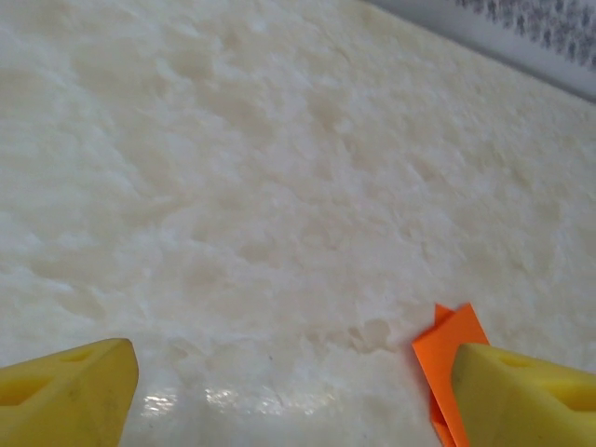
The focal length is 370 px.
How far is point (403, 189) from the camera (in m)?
0.370
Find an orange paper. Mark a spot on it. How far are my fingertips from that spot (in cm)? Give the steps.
Where the fingertips would meet: at (294, 360), depth ≈ 9.4 cm
Orange paper: at (456, 328), depth ≈ 31.8 cm
Ahead = object depth − fingertip depth = 31.8 − 9.4 = 22.4 cm
Right of the fingertips ≈ 14.3 cm
Down from the fingertips ≈ 5.4 cm
Straight-line distance = √(ahead² + right² + down²) = √(22.4² + 14.3² + 5.4²) = 27.1 cm
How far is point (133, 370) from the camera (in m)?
0.095
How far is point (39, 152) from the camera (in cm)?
24.3
